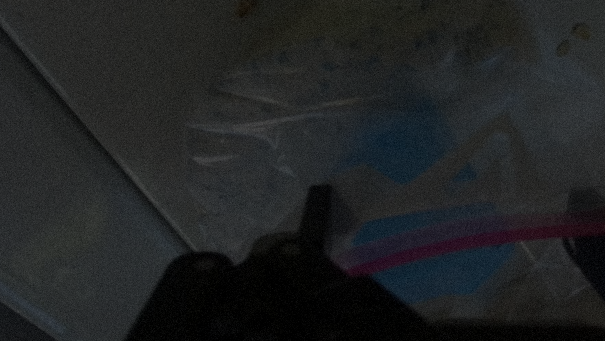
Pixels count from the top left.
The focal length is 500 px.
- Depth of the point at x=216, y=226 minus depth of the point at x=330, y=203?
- 98 millimetres.
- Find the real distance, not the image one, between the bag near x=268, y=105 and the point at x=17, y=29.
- 88 millimetres.
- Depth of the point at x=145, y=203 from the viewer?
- 242 millimetres.
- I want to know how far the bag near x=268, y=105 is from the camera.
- 202 millimetres.
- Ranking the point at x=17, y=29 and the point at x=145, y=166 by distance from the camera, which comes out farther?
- The point at x=145, y=166.
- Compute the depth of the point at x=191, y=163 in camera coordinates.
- 217 millimetres.
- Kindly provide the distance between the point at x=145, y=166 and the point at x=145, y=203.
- 24 millimetres.
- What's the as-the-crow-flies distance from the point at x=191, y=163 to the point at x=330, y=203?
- 91 millimetres.
